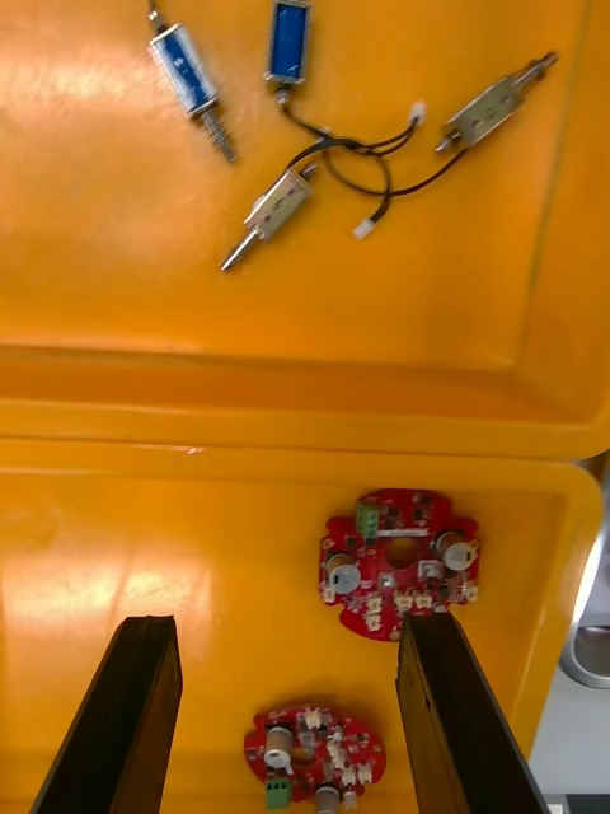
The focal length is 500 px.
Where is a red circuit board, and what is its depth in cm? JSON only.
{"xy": [393, 555], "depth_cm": 28.3}
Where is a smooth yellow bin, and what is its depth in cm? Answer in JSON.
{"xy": [235, 555], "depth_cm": 28.3}
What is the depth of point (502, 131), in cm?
22.5
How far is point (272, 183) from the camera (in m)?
0.227
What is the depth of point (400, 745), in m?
0.334
